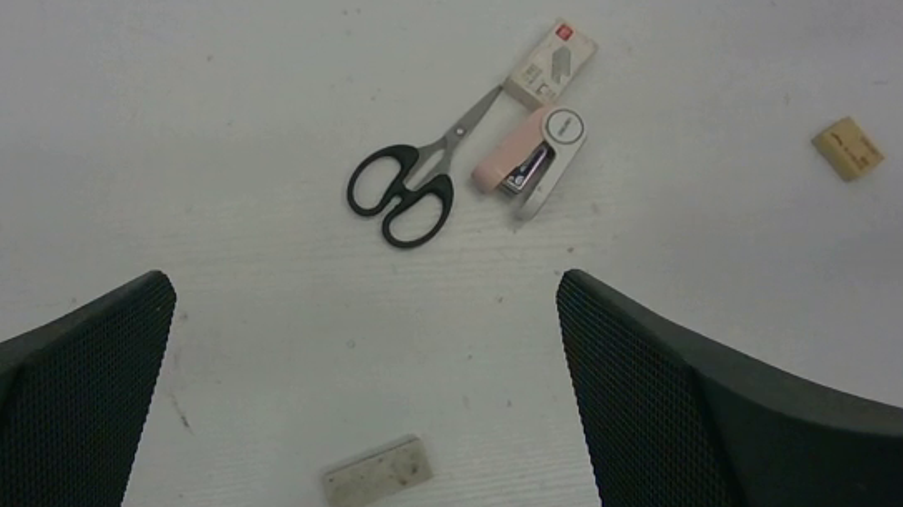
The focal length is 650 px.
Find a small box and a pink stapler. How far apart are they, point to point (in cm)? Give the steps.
Small box: pixel (850, 152), depth ≈ 37.7 cm
Pink stapler: pixel (527, 163), depth ≈ 36.0 cm
Difference across the image ≈ 19.4 cm
Depth difference = 37.7 - 36.0 = 1.7 cm
Distance = √(difference across the image² + depth difference²) = √(19.4² + 1.7²) = 19.5 cm
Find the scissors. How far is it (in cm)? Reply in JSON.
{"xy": [409, 157], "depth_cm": 37.6}
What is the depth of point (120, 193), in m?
0.368
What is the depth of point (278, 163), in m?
0.376
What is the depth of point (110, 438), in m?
0.115
